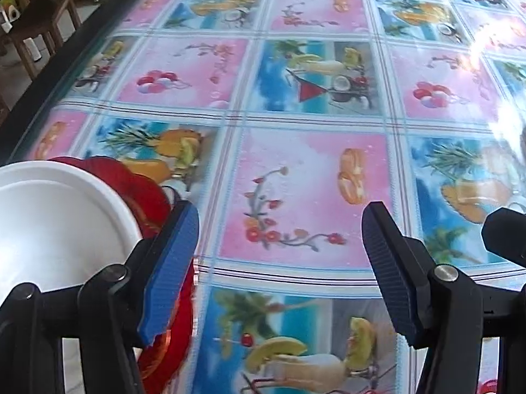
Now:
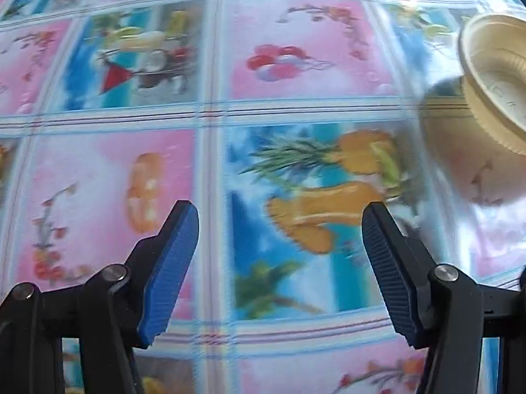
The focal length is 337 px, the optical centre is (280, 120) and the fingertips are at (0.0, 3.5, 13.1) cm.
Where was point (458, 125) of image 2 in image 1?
out of view
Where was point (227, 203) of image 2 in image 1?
[415, 186]
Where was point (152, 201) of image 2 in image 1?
[359, 182]
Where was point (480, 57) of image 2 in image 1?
out of view
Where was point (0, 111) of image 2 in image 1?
[187, 103]
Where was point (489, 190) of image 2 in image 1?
out of view
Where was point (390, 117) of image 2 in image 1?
[509, 139]
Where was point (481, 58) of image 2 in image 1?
out of view
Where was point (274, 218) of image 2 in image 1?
[447, 198]
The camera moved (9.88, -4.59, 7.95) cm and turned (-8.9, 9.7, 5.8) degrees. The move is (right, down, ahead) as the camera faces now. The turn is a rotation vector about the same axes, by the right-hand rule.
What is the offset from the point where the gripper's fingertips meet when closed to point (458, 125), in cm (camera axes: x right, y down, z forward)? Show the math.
Same point in image 1: out of view, so can't triangulate
Depth by eye ≈ 23.5 cm
Right of the camera ≈ 13.8 cm
Down from the camera ≈ 0.4 cm
Offset = (right, down, depth) - fingertips = (13.8, 0.4, 23.5) - (0.0, 3.5, 13.1) = (13.8, -3.1, 10.4) cm
Between the fingers? no
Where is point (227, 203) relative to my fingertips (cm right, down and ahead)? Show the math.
Same point in image 1: (415, 186)
Lens distortion: too large to triangulate
Depth by eye ≈ 19.4 cm
Right of the camera ≈ -3.2 cm
Down from the camera ≈ 4.9 cm
Offset = (right, down, depth) - fingertips = (-3.2, 4.9, 19.4) - (0.0, 3.5, 13.1) = (-3.2, 1.4, 6.3) cm
Between the fingers? no
